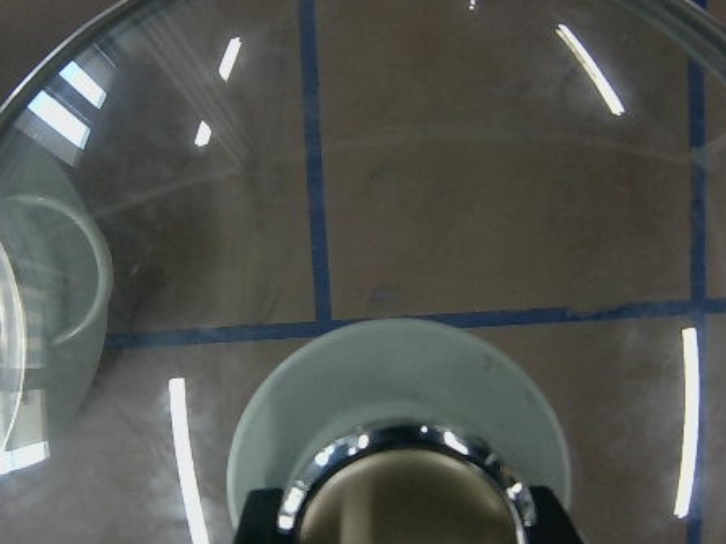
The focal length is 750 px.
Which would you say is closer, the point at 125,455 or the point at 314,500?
the point at 314,500

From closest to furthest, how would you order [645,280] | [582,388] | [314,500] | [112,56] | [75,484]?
[314,500]
[112,56]
[75,484]
[645,280]
[582,388]

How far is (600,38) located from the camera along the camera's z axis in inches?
8.40

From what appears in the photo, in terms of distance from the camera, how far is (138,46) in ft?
0.618

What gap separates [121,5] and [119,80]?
0.021 meters

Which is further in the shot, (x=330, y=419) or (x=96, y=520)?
(x=96, y=520)

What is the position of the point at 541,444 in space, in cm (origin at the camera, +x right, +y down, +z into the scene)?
(3.6, 3.5, 15.4)

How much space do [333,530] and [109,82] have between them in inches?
4.95

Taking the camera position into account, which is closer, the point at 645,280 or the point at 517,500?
the point at 517,500

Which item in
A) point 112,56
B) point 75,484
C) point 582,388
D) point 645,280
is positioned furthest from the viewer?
point 582,388

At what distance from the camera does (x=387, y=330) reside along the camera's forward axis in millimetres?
156

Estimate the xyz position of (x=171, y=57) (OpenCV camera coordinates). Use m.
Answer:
(-0.051, -0.057, 0.196)

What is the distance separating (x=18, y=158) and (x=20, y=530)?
4.00 inches

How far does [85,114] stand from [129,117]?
1.3cm

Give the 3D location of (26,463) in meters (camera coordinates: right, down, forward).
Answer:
(-0.095, 0.054, 0.212)

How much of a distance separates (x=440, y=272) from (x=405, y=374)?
28.6 cm

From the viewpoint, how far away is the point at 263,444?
15.3 cm

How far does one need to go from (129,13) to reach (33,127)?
0.122 ft

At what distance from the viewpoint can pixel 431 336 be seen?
15.6 cm

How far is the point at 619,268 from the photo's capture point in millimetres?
429

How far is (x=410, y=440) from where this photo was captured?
13.8cm

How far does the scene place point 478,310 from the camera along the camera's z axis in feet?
1.611

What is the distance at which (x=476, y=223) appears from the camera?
43.1 cm
